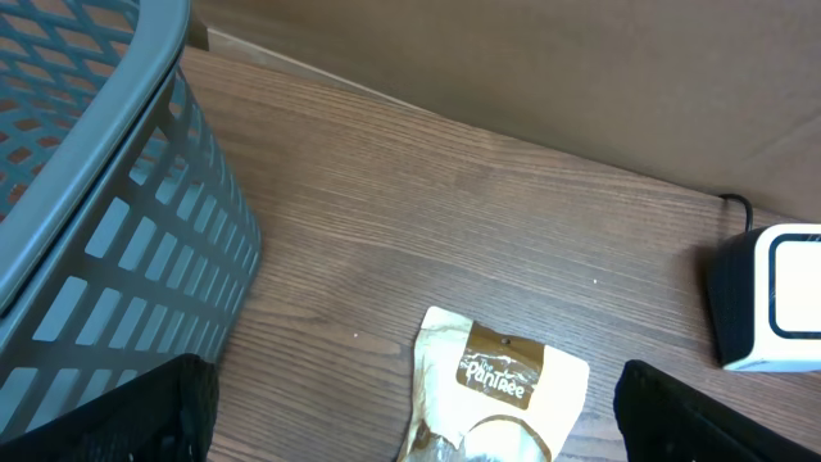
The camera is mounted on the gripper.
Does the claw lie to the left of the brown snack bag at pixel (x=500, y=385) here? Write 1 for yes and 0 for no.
1
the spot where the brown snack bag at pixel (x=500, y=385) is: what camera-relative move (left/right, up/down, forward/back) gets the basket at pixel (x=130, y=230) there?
203 mm right, 132 mm down, 170 mm forward
